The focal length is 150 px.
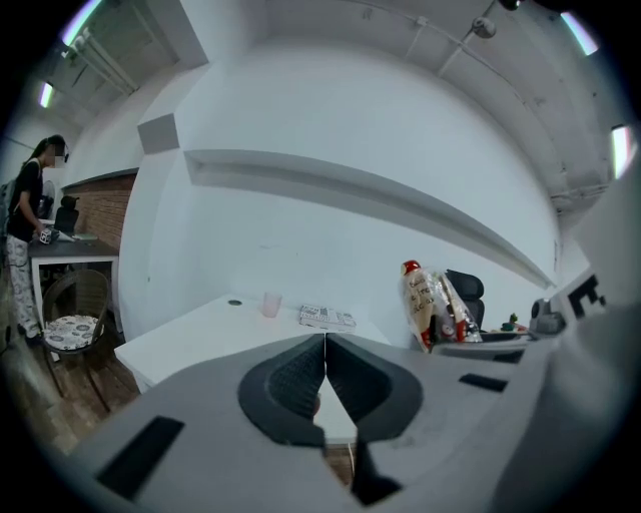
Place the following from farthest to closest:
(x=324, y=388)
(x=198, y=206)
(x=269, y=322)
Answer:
(x=198, y=206)
(x=269, y=322)
(x=324, y=388)

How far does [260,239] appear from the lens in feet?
2.451

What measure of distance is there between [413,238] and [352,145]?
0.600 m

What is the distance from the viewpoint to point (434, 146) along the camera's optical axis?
2.083ft

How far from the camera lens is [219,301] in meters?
0.605

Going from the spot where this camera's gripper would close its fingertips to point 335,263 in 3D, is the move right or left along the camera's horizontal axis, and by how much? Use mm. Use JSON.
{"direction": "right", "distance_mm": 58}

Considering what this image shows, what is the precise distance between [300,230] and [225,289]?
0.524 meters

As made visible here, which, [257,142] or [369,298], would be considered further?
[369,298]

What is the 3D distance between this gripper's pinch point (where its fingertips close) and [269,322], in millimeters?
543

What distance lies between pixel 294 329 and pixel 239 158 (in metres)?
0.872

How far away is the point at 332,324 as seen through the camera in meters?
0.617

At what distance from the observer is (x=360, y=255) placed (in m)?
0.779

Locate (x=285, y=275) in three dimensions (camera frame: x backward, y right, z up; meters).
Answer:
(-0.759, -0.186, -0.093)

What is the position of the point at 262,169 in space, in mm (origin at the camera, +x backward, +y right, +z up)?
(-736, -328, 482)

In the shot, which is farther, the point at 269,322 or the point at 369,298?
the point at 369,298

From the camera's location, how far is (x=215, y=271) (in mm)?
735

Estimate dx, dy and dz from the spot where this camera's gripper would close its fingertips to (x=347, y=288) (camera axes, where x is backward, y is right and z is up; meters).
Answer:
(-0.670, 0.123, -0.111)

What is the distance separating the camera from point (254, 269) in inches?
29.47

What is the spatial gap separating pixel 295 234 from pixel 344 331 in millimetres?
511

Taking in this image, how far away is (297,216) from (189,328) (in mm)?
652

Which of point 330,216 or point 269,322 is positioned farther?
point 330,216

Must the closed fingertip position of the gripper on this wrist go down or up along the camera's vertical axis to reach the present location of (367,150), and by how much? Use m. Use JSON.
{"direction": "up", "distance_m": 0.556}

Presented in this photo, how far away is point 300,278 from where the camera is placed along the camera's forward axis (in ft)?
2.508

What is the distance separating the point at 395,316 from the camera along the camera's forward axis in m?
0.802

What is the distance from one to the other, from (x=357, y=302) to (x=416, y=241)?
0.490m

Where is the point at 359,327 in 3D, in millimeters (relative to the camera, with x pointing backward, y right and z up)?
(-677, 177, -338)

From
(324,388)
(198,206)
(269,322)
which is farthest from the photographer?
(198,206)
